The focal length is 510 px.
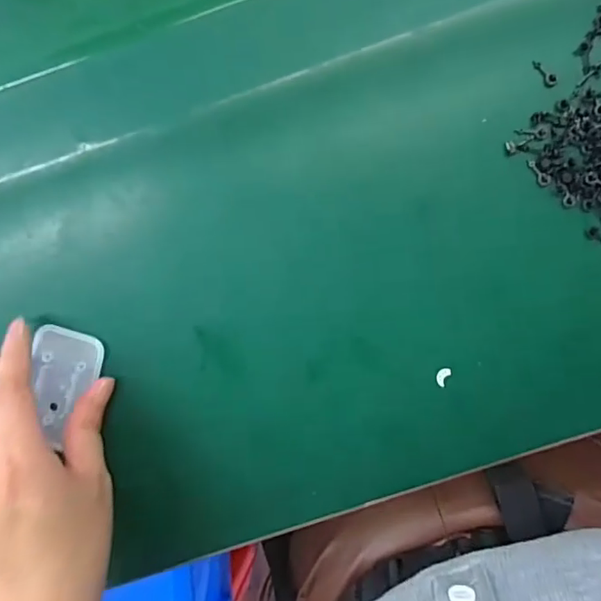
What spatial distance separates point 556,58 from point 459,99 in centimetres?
5.8

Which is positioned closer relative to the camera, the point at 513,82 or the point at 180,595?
the point at 513,82

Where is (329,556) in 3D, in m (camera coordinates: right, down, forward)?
(0.021, 0.165, 0.364)

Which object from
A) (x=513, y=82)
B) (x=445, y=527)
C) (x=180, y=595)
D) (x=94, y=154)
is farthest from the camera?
(x=180, y=595)

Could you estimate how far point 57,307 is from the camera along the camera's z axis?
319mm

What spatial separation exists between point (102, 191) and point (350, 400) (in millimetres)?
188

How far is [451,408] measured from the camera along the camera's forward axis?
298mm

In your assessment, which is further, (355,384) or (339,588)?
(339,588)

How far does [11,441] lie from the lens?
0.870 ft

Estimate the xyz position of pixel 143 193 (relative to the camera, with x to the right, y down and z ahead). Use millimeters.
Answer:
(-91, -65, 300)

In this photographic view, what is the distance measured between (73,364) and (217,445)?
9.7 cm

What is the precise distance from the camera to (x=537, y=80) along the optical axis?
26.2 cm

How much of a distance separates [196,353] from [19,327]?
0.098 metres

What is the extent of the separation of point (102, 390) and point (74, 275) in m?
0.069

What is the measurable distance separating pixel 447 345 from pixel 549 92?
154mm

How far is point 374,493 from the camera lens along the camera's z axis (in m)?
0.301

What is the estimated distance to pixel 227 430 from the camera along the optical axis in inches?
12.36

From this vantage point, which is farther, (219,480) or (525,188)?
(219,480)

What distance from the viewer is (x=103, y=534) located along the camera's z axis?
0.282 meters

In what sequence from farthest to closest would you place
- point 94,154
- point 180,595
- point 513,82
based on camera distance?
point 180,595 → point 94,154 → point 513,82

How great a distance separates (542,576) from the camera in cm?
23.0

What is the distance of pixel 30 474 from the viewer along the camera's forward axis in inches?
10.28

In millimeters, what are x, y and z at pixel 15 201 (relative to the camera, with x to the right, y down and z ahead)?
(-164, -60, 303)
